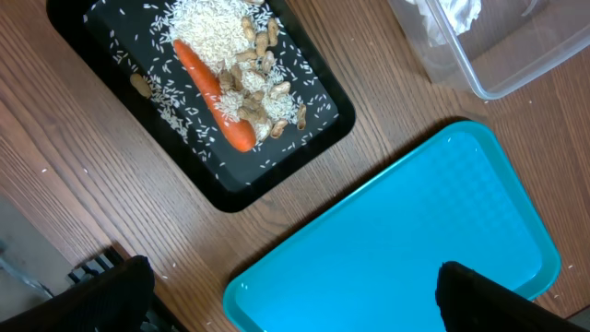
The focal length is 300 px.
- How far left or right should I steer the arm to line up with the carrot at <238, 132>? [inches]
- 2.4 inches to the left
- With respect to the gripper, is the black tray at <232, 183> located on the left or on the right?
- Left
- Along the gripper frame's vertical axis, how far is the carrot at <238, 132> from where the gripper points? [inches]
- 1.4 inches down
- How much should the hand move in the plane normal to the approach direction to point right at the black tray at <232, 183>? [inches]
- 3.0 inches to the left, then 4.2 inches down
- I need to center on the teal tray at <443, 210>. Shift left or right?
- Right
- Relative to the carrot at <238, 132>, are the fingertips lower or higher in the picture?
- Lower
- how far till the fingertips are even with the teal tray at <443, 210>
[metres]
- 0.262 metres
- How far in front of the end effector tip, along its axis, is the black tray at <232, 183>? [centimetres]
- 24.8 centimetres
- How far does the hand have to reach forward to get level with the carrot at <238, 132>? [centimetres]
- 23.6 centimetres
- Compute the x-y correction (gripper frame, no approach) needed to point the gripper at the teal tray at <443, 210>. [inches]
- 7.8 inches to the right, then 6.1 inches down
